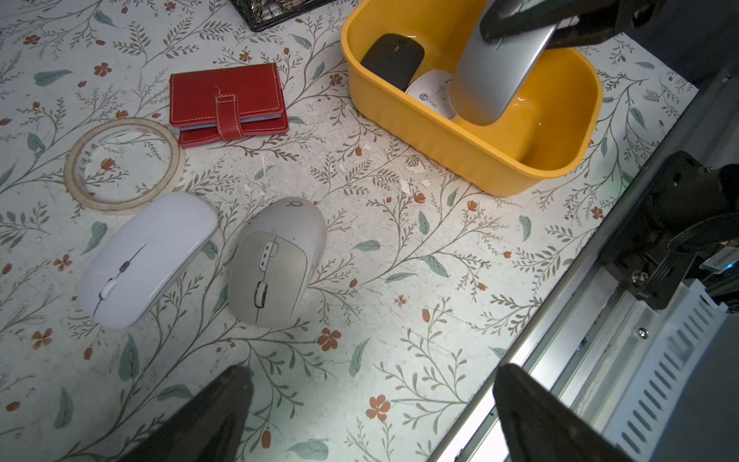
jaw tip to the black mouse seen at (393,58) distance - 29.9 centimetres
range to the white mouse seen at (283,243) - 19.8 centimetres
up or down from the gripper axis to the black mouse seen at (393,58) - up
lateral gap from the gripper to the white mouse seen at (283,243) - 6.5 centimetres to the left
